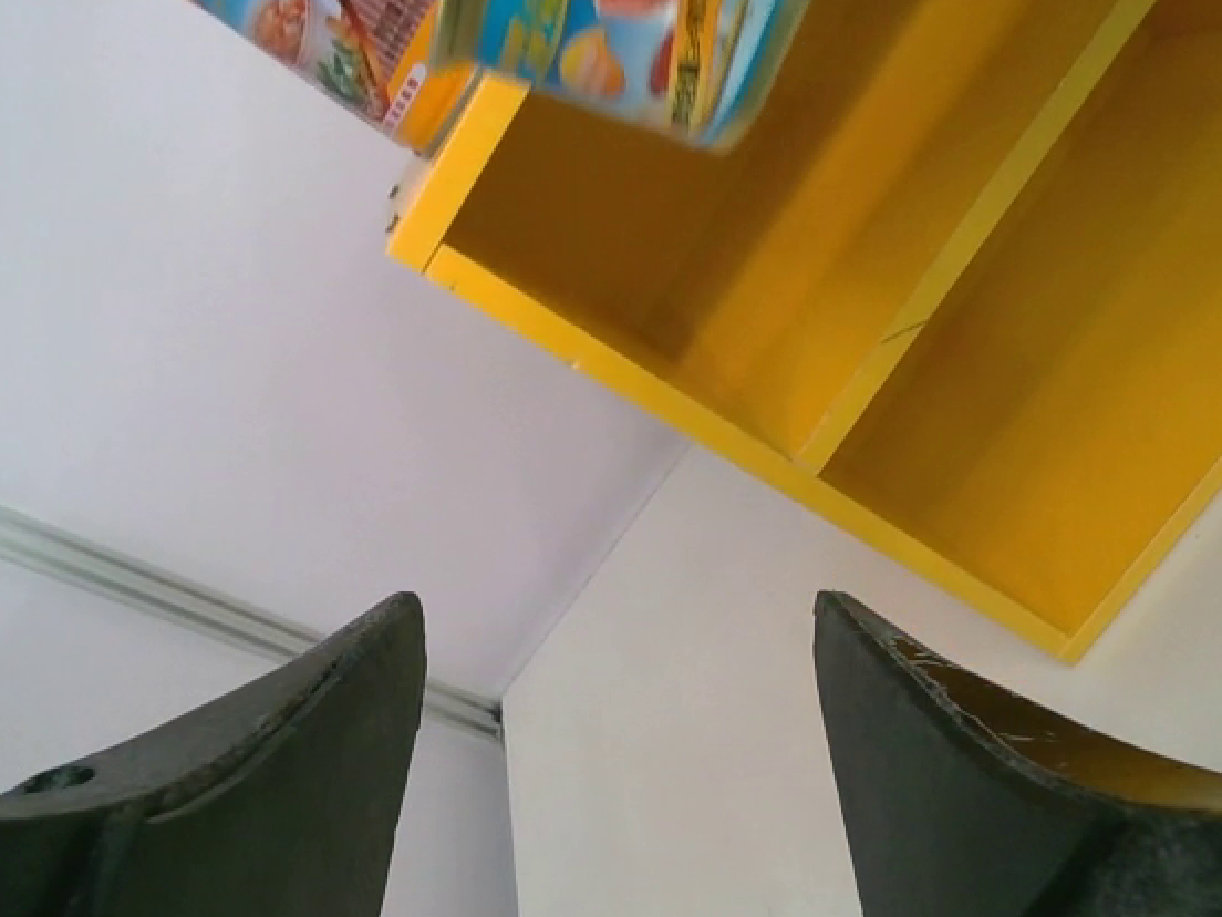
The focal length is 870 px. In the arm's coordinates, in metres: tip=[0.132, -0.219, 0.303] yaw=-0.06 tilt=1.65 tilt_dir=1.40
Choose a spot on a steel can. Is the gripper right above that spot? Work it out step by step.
Steel can: at (676, 54)
Spot straight below the gripper: right of the picture
Gap right in the picture ≈ 0.068 m, after correcting for the viewing angle (in raw pixels, the point is left of the landing spot)
Gap up in the picture ≈ 0.041 m
Picture right, in the arm's axes = (cos(yaw), sin(yaw)) = (cos(-0.06), sin(-0.06)) = (0.998, -0.060)
Picture up, in the arm's axes = (-sin(yaw), cos(yaw)) = (0.060, 0.998)
Move = gap right × picture right + gap up × picture up = 0.068 × (0.998, -0.060) + 0.041 × (0.060, 0.998) = (0.070, 0.037) m
Target = tip + move = (0.132, -0.219) + (0.070, 0.037) = (0.202, -0.182) m
Length of the move = √(0.070² + 0.037²) = 0.079 m
Lined up (within 0.02 m)? 0.079 ≥ 0.02, so no
